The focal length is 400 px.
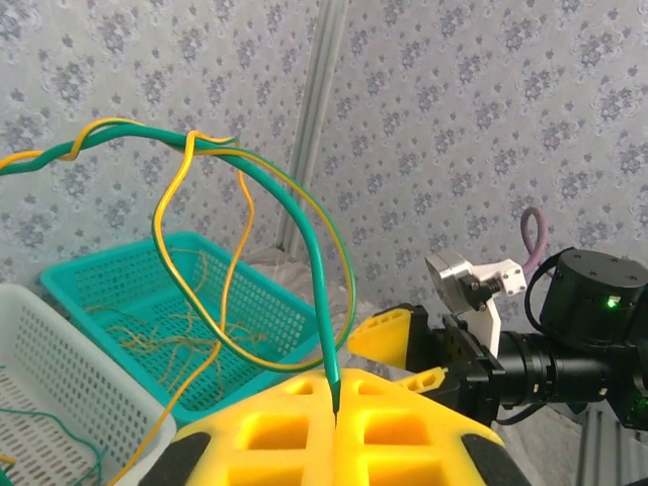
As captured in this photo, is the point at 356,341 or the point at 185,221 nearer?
the point at 356,341

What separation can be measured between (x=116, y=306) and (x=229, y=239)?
0.277 m

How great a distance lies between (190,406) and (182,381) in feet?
0.149

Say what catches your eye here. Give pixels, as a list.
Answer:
- green cable (316, 265)
- yellow cable (168, 192)

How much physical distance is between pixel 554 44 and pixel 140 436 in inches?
30.54

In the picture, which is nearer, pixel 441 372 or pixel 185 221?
pixel 441 372

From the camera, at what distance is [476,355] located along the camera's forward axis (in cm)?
28.3

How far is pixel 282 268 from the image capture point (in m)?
0.897

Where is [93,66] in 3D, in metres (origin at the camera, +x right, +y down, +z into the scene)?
(-0.301, -0.227, 0.503)

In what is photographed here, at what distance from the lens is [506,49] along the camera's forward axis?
650mm

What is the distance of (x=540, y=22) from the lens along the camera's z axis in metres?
0.616

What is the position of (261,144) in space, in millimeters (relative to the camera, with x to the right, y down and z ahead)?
(-139, -205, 820)

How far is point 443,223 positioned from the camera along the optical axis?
31.00 inches

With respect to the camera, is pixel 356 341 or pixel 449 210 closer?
pixel 356 341

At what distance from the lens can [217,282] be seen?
0.706 metres

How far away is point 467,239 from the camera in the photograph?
769mm

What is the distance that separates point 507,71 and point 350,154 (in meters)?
0.340

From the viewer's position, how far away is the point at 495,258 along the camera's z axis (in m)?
0.746
